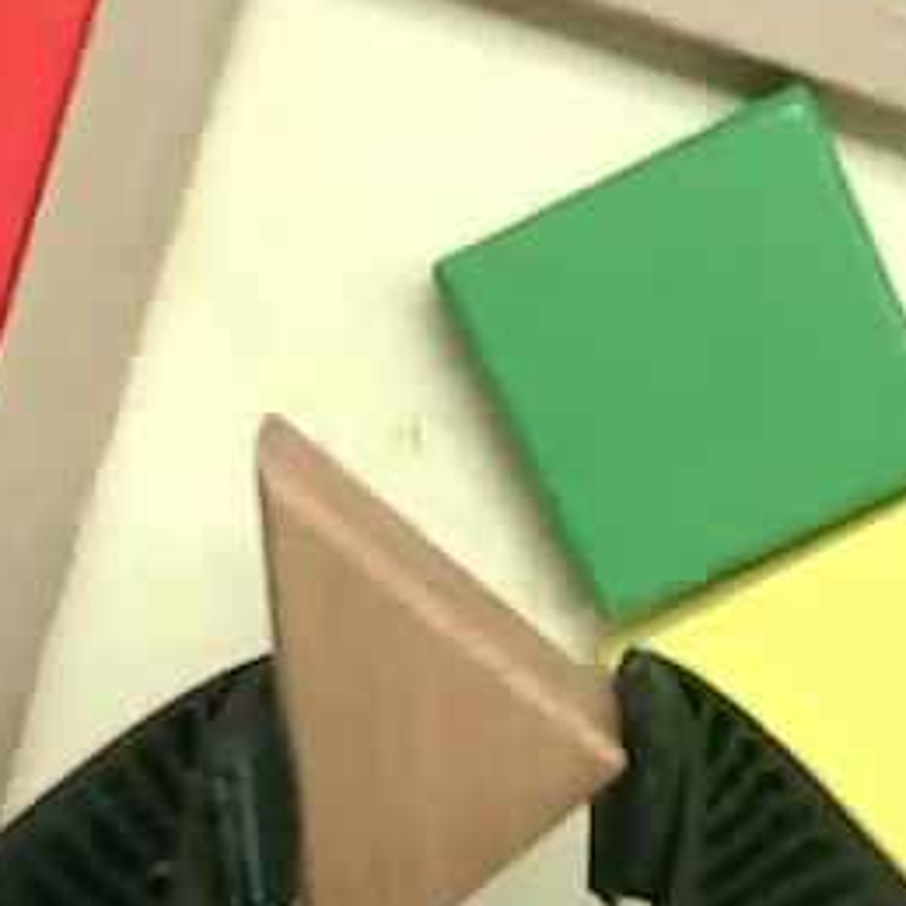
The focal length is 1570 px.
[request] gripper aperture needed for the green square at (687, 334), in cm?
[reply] Around 3.5 cm
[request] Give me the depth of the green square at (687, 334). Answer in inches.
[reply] Around 5.4 in
